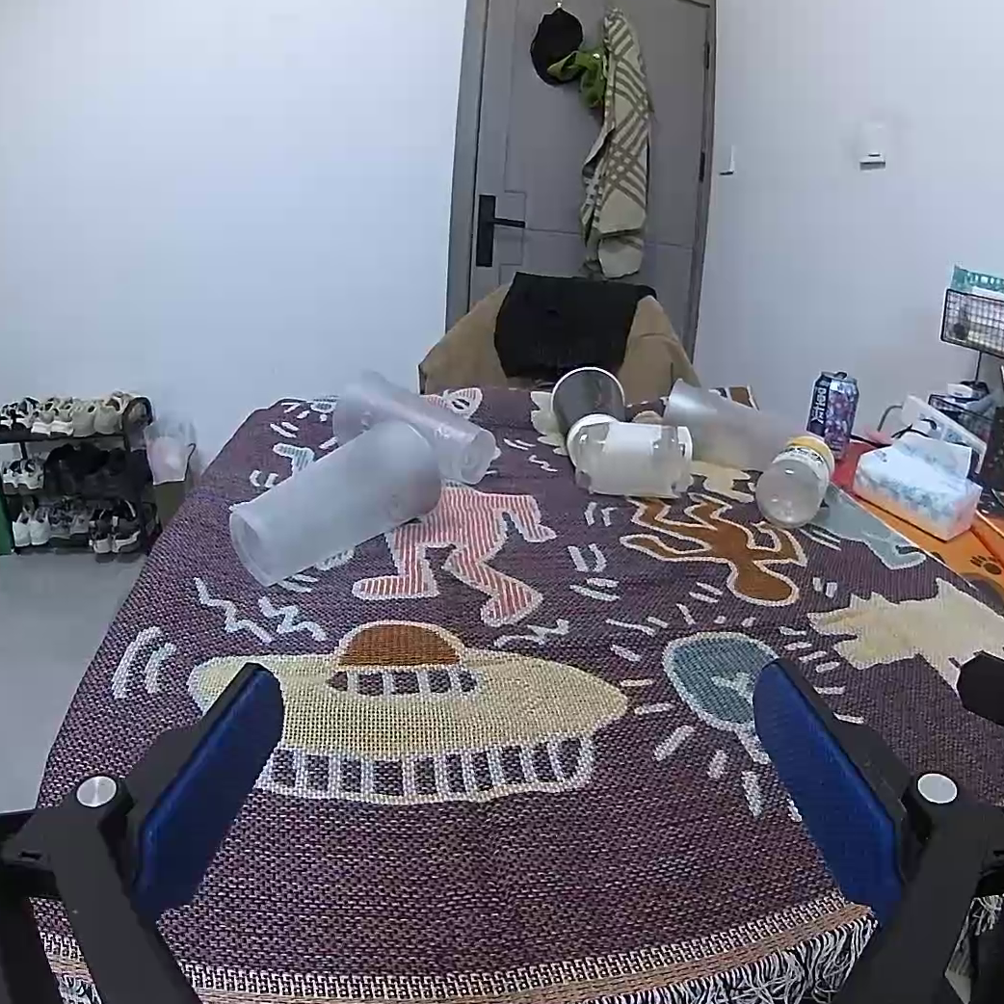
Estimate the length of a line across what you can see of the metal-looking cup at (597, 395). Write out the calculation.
Actual span ≈ 8.4 cm
Opposite edges: (552, 410), (622, 388)
Span in the image = √((622 − 552)² + (410 − 388)²) = 73 px
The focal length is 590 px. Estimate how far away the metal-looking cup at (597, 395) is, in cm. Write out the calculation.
Distance = focal length × actual span / span in the image = 590 × 8.4 / 73 = 67.9 cm
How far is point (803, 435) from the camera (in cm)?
60.6
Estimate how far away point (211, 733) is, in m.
0.082
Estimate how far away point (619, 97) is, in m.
1.542
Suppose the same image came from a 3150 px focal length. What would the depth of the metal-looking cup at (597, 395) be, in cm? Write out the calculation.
Distance = focal length × actual span / span in the image = 3150 × 8.4 / 73 = 362.5 cm
